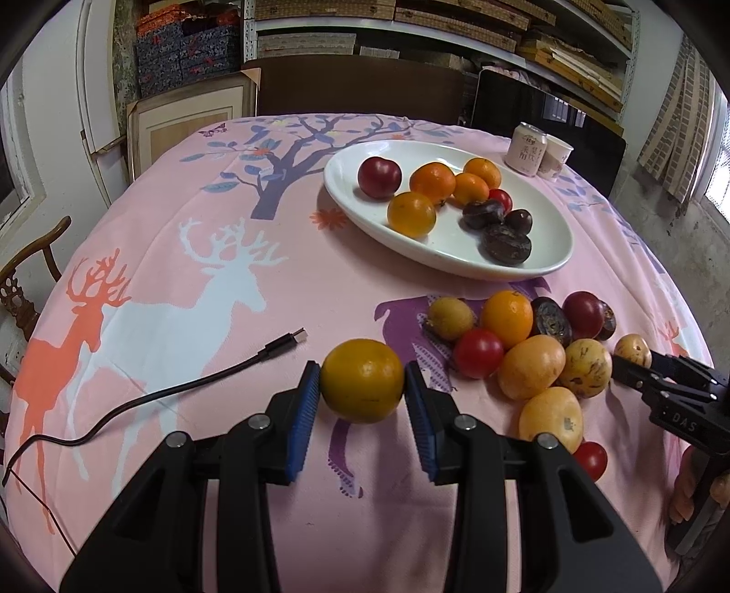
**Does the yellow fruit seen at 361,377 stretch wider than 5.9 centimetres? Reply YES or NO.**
NO

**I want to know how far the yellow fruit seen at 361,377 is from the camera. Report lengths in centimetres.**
10.6 centimetres

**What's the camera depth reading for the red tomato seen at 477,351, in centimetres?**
14.1 centimetres

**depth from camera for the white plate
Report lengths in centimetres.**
22.9 centimetres

